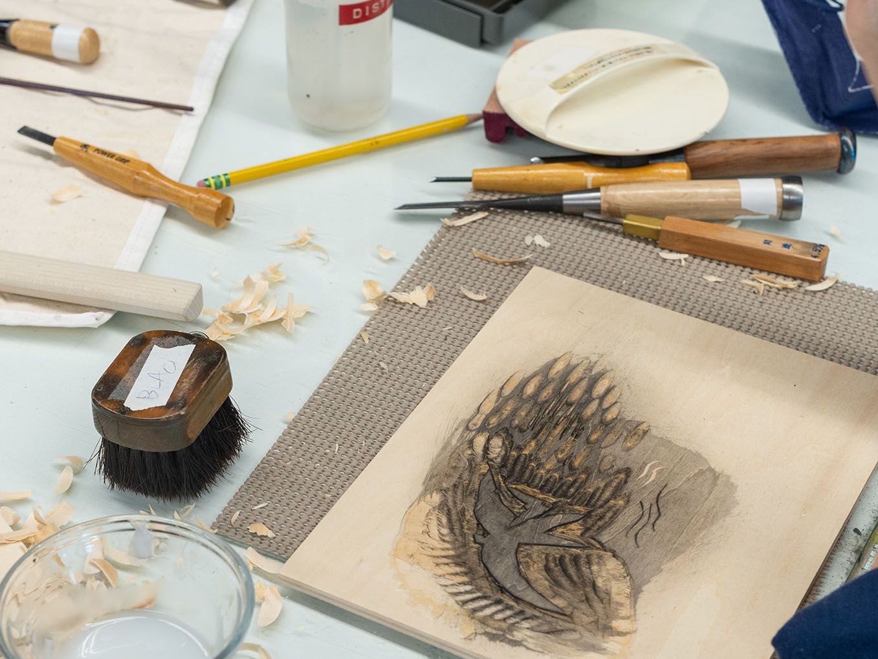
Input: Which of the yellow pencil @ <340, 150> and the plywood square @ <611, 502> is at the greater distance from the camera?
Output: yellow pencil
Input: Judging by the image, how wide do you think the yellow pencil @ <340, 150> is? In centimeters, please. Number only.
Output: 0.7
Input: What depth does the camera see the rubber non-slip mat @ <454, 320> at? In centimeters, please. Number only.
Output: 84.0
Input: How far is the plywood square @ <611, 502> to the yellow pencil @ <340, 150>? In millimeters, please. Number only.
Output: 290
